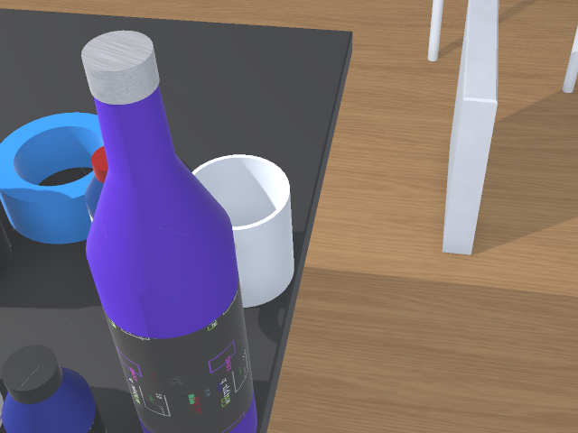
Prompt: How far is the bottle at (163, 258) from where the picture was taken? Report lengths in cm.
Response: 39.3

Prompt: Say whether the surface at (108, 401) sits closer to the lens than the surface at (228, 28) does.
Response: yes

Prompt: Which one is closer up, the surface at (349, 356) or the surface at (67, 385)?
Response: surface at (67, 385)

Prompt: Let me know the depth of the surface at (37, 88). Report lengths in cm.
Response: 83.7

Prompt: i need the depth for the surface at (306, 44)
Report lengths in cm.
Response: 87.2

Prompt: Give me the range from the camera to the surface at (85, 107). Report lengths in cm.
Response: 81.1

